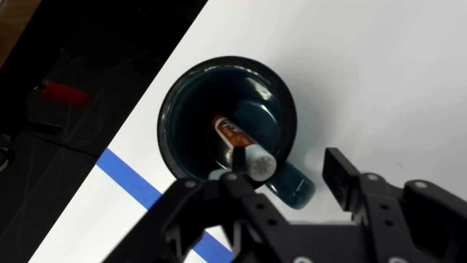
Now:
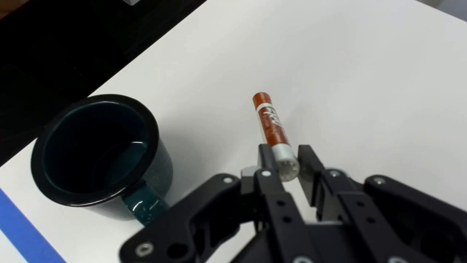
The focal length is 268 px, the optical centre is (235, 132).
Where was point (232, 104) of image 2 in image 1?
[349, 36]
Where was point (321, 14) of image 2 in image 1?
out of view
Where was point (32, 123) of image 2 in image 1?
[101, 66]
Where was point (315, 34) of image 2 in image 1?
out of view
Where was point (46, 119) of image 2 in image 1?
[112, 60]
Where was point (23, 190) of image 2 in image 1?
[140, 159]
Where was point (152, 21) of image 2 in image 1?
out of view
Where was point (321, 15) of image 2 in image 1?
out of view
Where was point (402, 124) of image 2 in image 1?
out of view
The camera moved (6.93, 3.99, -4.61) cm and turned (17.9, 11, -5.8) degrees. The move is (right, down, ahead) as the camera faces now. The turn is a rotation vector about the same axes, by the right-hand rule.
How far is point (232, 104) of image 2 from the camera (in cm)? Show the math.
In image 1: (349, 36)
Lens distortion: small
Corrected for the turn = (349, 36) rotated by (-17.9, -11, 5.8) degrees = (292, 135)
Parallax in x = 292 - 232 = 60 px
Pixels from centre = 292 - 235 = 57 px
Depth = (focal length · move right - pixels from centre · move ahead) / parallax = (268 · 6.93 - 57 · (-4.61)) / 60 = (1857.24 - (-262.77)) / 60 = 2120.01 / 60 = 35.3 cm
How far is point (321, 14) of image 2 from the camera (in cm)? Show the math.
In image 1: out of view, so can't triangulate
Depth by eye ≈ 43.1 cm
